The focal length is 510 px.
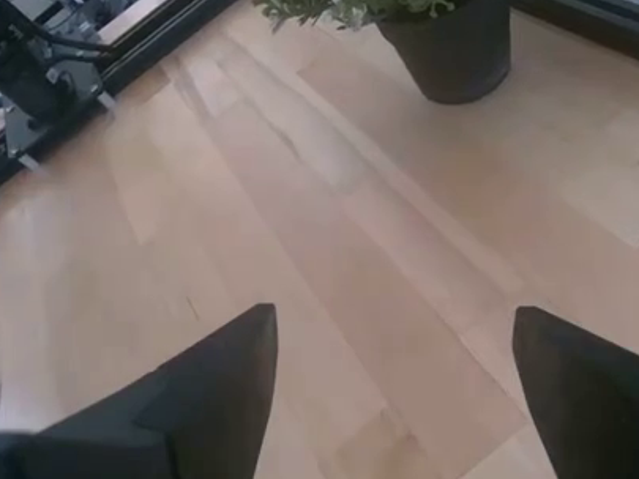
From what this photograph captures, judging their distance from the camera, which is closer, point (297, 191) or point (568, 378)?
point (568, 378)

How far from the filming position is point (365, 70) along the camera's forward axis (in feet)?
1.352

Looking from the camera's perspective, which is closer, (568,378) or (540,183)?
(568,378)

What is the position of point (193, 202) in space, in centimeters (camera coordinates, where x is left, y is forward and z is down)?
(9.9, 41.7, -2.9)

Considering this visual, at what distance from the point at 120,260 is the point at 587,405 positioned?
39.6cm

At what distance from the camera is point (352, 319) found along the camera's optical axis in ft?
0.955

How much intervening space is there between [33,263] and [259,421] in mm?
451

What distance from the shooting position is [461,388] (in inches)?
9.52

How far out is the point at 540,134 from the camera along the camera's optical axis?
301 mm

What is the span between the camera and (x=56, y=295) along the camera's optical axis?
0.431 metres

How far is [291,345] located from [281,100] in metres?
0.229

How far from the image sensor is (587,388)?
0.074 m

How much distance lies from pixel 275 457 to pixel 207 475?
212mm

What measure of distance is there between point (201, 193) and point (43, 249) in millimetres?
172

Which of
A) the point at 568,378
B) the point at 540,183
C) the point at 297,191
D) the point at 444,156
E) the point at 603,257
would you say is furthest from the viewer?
the point at 297,191

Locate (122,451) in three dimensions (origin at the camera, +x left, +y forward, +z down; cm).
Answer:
(2.0, 5.2, 2.1)

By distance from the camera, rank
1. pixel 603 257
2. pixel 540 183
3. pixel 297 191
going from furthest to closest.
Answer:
pixel 297 191, pixel 540 183, pixel 603 257

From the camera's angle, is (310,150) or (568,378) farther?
(310,150)

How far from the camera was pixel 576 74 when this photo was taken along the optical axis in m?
0.314

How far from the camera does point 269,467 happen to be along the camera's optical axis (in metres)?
0.265

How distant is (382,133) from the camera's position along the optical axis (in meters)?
0.363

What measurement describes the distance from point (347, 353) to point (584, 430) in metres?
0.209

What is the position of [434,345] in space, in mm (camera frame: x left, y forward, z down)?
(-60, 260, 55)
